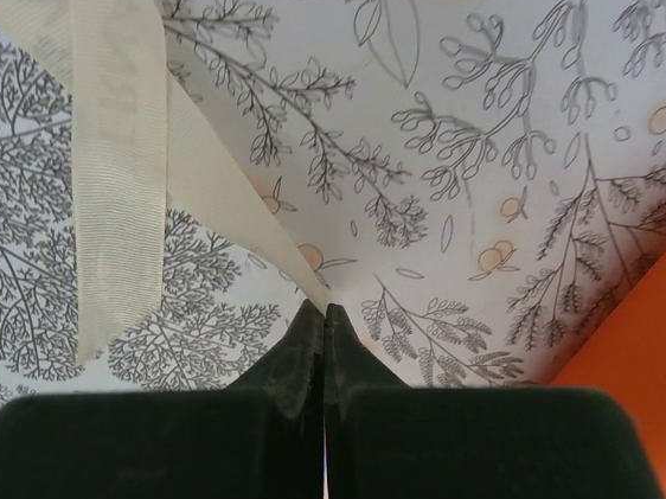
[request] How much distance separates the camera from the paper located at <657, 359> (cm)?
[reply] 15.0 centimeters
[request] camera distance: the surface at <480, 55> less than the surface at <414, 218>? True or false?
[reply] true
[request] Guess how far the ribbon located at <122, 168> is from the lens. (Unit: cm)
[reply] 12.4 centimeters
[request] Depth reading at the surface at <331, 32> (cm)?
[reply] 11.9 centimeters
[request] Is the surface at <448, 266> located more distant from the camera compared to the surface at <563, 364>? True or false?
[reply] false
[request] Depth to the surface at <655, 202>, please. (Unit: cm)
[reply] 16.9 centimeters
